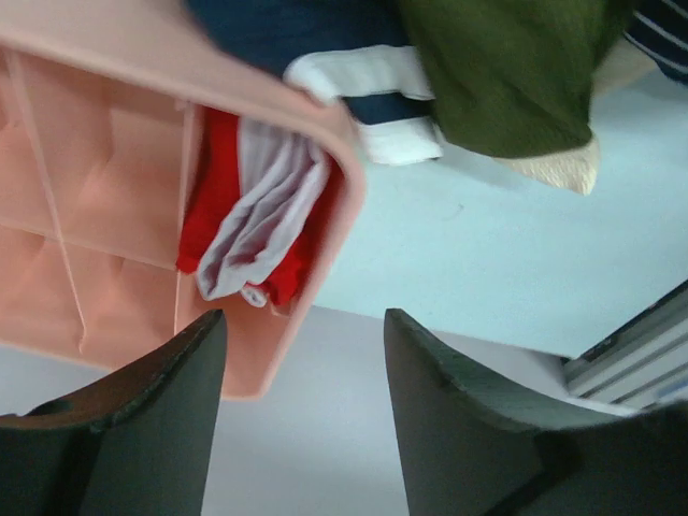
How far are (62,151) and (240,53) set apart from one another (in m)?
0.110

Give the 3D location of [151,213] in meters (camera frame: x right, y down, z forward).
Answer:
(-0.101, -0.023, 0.235)

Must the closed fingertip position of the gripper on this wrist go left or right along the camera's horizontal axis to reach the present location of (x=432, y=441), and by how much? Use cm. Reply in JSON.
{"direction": "right", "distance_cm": 3.0}

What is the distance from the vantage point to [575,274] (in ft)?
1.002

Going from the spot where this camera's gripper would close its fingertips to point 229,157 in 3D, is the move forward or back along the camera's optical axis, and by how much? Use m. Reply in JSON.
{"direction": "forward", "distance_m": 0.031}

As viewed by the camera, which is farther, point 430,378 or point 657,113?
point 657,113

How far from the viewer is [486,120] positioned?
16.1 centimetres

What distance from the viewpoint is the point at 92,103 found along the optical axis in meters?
0.214

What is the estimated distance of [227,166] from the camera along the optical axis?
18.2cm

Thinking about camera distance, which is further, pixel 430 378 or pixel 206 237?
pixel 206 237

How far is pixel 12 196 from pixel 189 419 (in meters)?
0.182

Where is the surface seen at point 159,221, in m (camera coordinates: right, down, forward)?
(-0.096, -0.019, 0.234)

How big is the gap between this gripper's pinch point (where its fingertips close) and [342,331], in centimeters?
27.3

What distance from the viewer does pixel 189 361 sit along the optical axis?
0.324 ft

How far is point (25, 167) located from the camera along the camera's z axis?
0.222 m

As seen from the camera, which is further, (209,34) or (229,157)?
(229,157)

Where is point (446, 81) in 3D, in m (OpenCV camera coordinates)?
(0.033, -0.058, 0.154)

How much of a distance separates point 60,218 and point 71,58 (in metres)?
0.109

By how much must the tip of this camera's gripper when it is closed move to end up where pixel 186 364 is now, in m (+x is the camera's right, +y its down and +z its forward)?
(-0.021, 0.004, -0.053)

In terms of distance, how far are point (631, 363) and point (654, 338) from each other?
0.039 metres

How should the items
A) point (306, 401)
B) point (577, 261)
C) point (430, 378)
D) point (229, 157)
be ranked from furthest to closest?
1. point (306, 401)
2. point (577, 261)
3. point (229, 157)
4. point (430, 378)

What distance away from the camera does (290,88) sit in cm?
14.8

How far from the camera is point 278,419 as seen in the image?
358 millimetres

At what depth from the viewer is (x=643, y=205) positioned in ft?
0.839

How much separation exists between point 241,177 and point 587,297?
0.255 m

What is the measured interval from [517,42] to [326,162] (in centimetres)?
6.9

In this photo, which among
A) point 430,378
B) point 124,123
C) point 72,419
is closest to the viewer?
point 72,419
